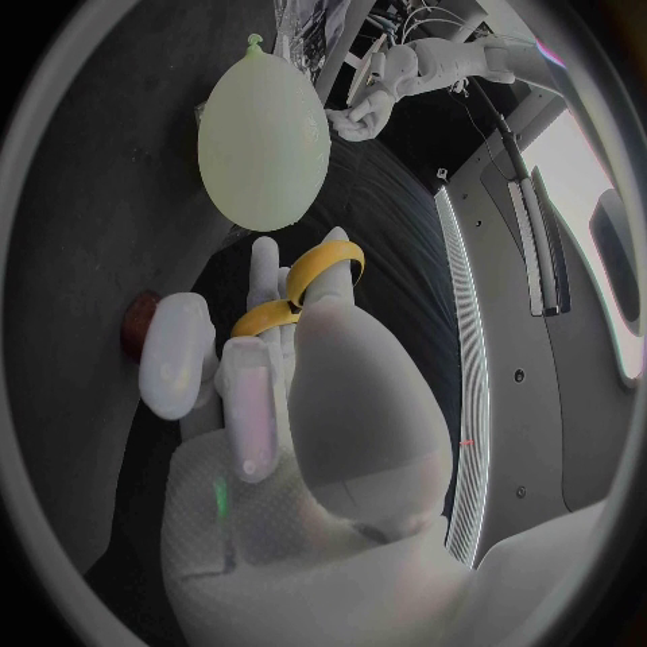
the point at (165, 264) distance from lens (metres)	0.21
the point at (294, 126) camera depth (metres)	0.13
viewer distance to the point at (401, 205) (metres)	1.55
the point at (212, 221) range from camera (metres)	0.27
